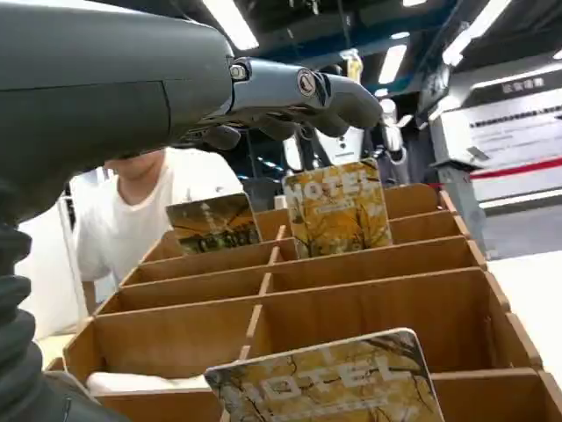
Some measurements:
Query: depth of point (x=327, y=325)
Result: 15.5cm
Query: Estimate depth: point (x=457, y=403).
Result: 10.2cm
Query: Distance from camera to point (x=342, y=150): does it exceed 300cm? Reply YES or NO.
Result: NO
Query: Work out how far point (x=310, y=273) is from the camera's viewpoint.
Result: 17.6cm
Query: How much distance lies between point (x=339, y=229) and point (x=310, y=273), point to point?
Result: 2.9cm
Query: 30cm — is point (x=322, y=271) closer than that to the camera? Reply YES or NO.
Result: YES
